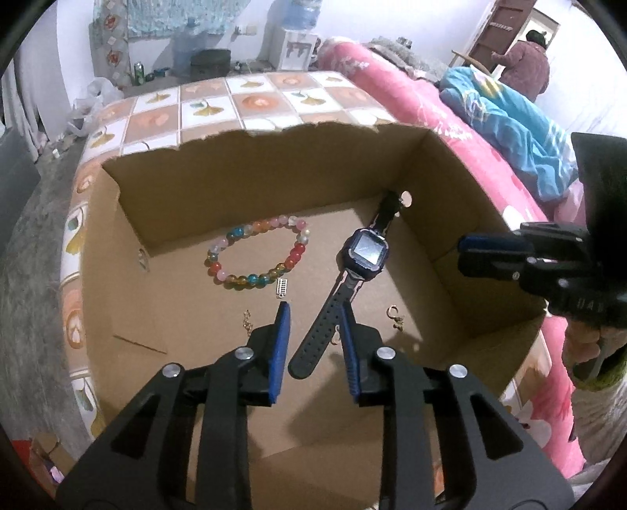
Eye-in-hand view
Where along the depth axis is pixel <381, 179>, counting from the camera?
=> ~26.3 cm.
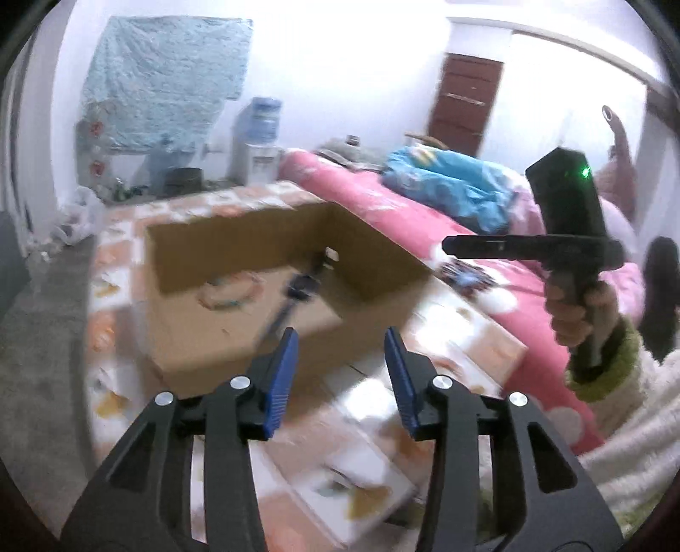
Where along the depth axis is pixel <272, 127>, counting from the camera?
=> ~179.6 cm.
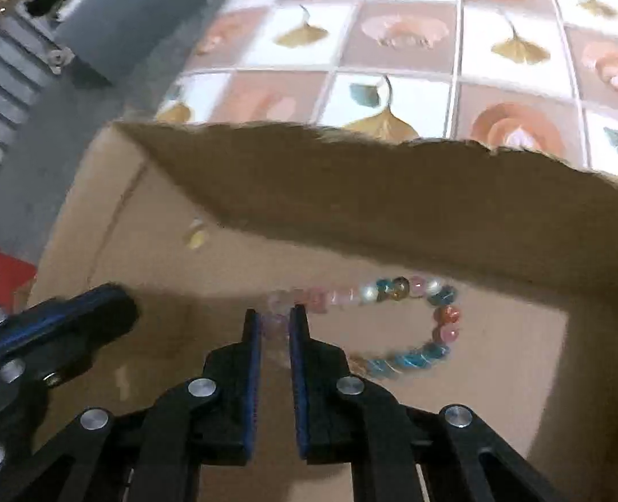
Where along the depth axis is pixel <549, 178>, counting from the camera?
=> ~8.2 cm.
